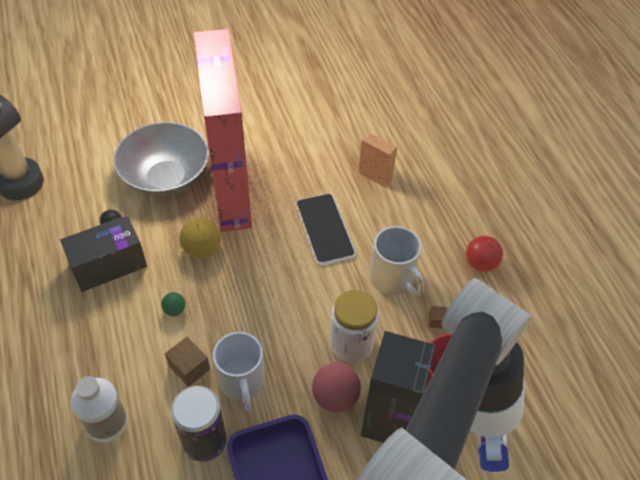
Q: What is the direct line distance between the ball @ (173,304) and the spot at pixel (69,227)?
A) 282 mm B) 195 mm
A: A) 282 mm
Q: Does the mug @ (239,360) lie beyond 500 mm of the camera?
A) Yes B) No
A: A) Yes
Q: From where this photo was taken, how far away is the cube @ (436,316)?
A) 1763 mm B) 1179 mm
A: B) 1179 mm
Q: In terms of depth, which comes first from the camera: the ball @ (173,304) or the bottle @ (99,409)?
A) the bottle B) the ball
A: A) the bottle
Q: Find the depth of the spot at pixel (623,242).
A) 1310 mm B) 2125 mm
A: A) 1310 mm
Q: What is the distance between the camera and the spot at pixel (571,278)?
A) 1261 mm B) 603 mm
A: A) 1261 mm
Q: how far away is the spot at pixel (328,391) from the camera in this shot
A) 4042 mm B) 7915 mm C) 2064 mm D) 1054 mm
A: D) 1054 mm
